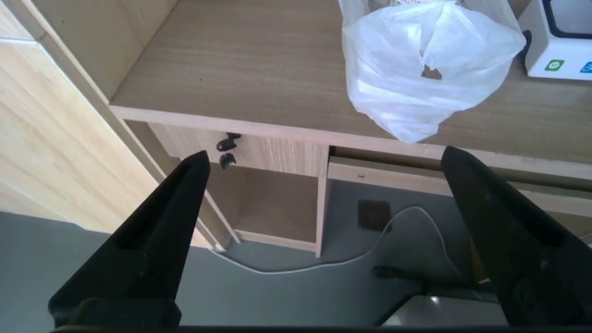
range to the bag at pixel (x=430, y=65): 10.4 in
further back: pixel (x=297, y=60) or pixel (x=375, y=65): pixel (x=297, y=60)
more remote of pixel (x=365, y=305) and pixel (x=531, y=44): pixel (x=365, y=305)
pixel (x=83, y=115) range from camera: 16.7 in
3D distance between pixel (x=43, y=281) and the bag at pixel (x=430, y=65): 51.6 in
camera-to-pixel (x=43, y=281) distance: 39.5 in
